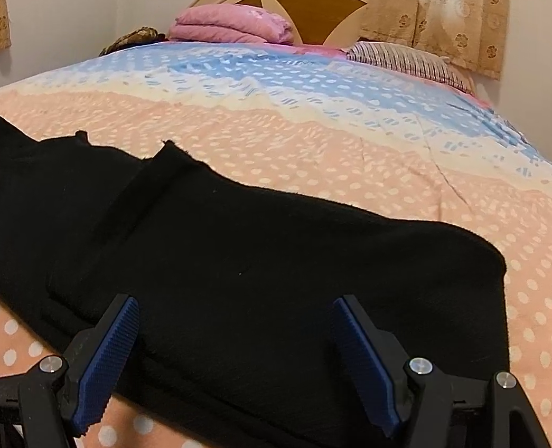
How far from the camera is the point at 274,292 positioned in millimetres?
135

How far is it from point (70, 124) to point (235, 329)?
413 mm

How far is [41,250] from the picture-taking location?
0.514 ft

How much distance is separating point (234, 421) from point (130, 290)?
0.077 meters

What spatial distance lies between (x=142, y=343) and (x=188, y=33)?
5.285 feet

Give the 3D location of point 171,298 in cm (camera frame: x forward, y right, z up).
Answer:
(13.7, -4.5, -3.4)

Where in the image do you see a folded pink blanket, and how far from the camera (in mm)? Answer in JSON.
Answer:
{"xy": [235, 24], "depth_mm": 1304}

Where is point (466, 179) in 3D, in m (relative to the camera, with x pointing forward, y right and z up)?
(0.354, 0.240, 0.053)

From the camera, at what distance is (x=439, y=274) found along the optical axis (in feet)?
0.432

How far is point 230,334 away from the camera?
12.1 centimetres

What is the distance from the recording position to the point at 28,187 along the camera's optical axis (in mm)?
197

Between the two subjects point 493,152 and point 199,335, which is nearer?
point 199,335

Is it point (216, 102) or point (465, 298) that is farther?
point (216, 102)

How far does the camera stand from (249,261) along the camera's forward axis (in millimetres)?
147

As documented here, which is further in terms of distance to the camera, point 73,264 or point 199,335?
point 73,264

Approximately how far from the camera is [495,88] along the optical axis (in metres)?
1.472

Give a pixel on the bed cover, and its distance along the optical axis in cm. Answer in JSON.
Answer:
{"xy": [335, 124], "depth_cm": 44.9}

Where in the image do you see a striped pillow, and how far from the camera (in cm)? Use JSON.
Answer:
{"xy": [404, 59], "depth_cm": 130.3}

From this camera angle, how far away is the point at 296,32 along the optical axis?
1.603 meters

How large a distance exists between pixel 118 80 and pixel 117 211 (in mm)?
539
